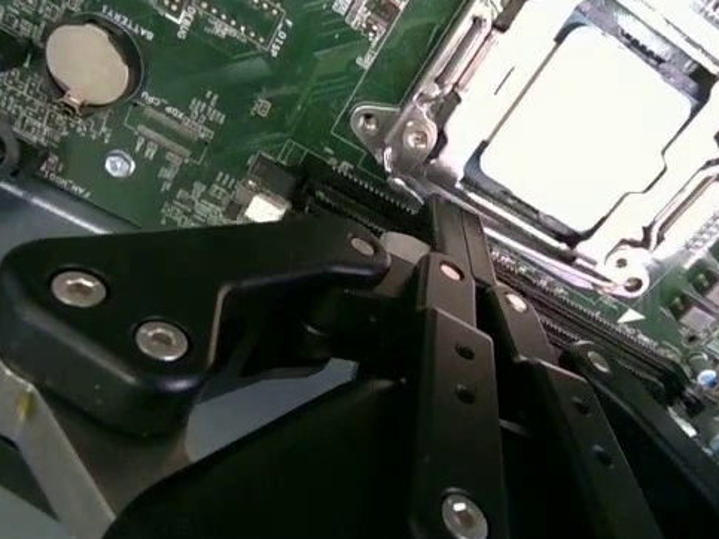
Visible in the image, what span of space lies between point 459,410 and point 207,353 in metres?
0.03

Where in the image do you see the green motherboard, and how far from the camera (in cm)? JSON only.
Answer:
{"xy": [225, 51], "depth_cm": 15.0}

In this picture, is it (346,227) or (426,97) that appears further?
(426,97)

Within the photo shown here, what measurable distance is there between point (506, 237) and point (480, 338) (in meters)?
0.08

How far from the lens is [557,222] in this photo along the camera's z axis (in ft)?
0.53

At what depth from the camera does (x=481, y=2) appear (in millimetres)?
134

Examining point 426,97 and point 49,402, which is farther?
point 426,97

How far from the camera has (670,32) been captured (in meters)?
0.14

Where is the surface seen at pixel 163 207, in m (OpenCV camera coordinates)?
(-0.056, -0.018, 0.173)

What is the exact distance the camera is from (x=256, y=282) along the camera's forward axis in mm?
91

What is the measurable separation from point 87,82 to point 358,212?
0.247ft

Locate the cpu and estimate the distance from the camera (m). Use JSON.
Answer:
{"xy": [582, 127], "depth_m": 0.144}

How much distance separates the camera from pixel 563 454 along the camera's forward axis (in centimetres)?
8.0

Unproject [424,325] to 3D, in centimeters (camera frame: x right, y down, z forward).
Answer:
(1.0, 0.9, 9.4)

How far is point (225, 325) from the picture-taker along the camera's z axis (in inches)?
3.57

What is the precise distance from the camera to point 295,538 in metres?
0.06

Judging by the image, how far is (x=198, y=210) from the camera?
17.3 cm
